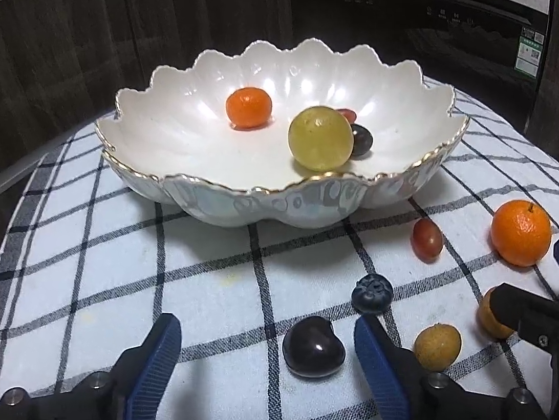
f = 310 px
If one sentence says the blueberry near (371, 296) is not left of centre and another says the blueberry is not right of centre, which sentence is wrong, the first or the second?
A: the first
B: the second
B
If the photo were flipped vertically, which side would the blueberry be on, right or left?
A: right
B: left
A
